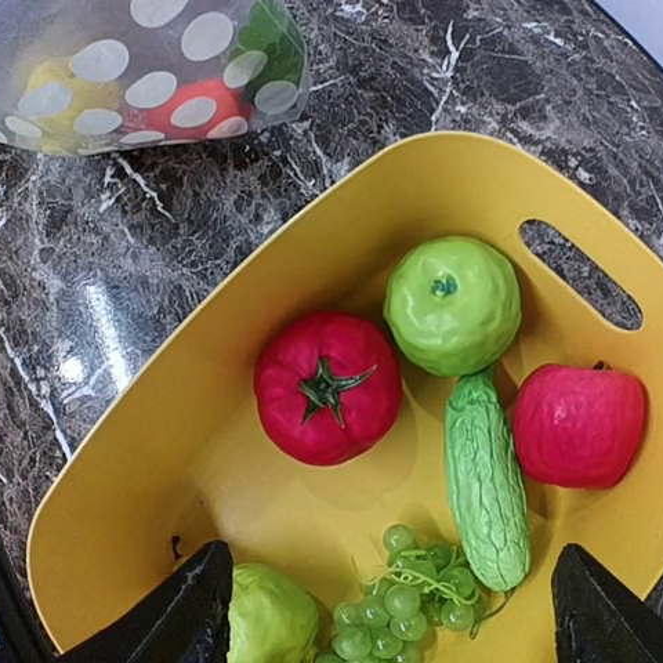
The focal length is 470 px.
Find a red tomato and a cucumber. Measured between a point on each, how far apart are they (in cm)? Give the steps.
Red tomato: at (326, 376), depth ≈ 22.0 cm
Cucumber: at (485, 484), depth ≈ 23.3 cm
Gap in the image plane ≈ 9.8 cm
Depth gap = 23.3 - 22.0 = 1.3 cm
Distance = √(gap in the image plane² + depth gap²) = √(9.8² + 1.3²) = 9.9 cm
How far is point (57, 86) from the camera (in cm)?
17.7
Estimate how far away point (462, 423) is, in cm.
24.8
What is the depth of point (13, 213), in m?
0.32
